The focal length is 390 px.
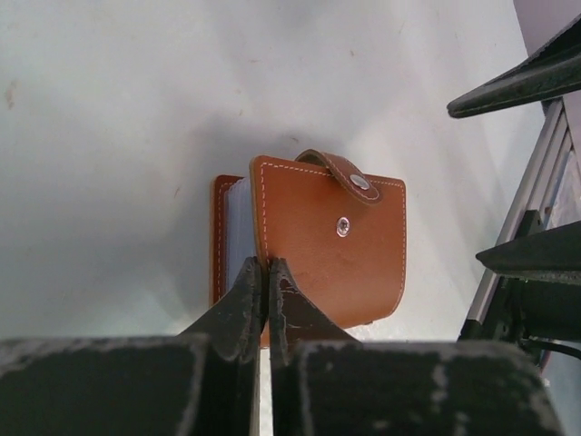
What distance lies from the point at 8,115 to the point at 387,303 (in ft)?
0.562

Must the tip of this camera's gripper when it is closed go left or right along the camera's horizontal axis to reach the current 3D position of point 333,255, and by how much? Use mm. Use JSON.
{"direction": "right", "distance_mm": 27}

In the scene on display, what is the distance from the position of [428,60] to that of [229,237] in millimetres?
225

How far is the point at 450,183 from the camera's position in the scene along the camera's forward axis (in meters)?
0.310

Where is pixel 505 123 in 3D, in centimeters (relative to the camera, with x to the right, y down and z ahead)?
(21.3, -9.4, 39.7)

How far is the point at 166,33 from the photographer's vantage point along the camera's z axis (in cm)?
15.0

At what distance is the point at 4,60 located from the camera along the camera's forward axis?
0.113 meters

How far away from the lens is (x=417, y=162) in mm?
276

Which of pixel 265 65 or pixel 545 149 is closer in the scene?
pixel 265 65

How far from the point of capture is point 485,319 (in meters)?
0.333

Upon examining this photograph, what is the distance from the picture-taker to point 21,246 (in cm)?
11.4

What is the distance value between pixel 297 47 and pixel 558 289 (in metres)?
0.300

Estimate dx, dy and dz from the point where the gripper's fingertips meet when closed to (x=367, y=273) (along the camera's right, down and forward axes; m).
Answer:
(0.045, 0.008, 0.034)

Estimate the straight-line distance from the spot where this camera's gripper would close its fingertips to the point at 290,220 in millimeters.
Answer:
20

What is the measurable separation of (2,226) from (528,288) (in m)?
0.389

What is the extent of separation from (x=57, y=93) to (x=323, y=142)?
128mm

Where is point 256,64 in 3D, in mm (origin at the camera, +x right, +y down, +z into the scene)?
(-16, -71, 180)

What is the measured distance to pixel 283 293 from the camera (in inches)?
4.10

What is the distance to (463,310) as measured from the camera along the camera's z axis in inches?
12.41

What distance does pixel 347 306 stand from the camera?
174 millimetres

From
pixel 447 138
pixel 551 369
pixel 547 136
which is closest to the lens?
pixel 447 138

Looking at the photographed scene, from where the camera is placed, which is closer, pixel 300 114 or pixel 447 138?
pixel 300 114

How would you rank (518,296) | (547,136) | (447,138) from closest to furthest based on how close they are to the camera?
(447,138) < (518,296) < (547,136)

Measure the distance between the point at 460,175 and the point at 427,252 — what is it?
0.084m

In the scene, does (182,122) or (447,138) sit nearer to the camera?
(182,122)

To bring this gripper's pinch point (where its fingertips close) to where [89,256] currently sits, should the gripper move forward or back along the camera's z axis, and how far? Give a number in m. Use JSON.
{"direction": "back", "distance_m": 0.022}

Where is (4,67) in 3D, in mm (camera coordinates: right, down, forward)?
(-87, -46, 113)
